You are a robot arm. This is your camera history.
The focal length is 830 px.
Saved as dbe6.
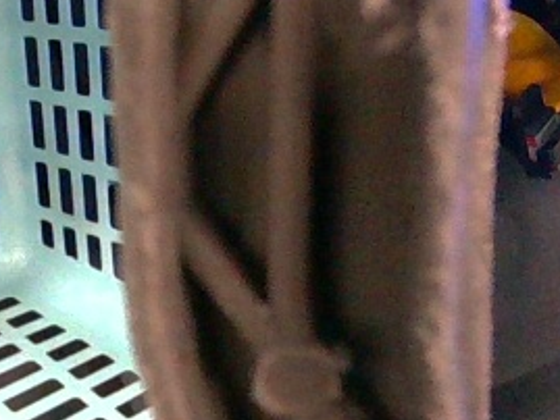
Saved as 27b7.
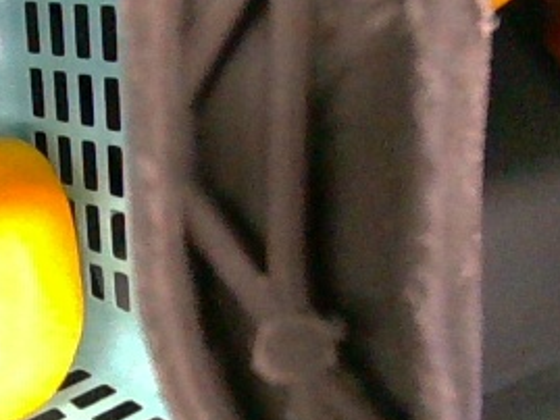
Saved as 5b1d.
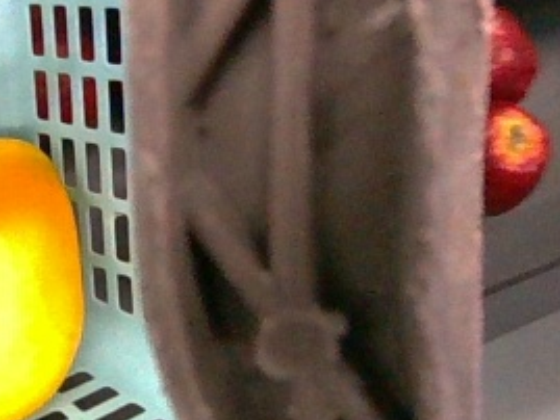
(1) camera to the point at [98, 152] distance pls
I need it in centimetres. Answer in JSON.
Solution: {"value_cm": 31.0}
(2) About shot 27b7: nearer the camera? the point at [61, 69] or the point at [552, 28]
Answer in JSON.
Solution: {"value": "point at [61, 69]"}
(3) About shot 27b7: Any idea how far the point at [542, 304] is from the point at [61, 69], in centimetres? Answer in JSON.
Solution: {"value_cm": 40.6}
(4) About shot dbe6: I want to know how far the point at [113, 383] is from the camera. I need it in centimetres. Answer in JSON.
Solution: {"value_cm": 29.7}
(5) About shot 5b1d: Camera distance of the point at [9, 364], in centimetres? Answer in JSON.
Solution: {"value_cm": 28.6}
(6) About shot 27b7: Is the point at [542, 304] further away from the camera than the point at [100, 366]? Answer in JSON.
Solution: {"value": true}
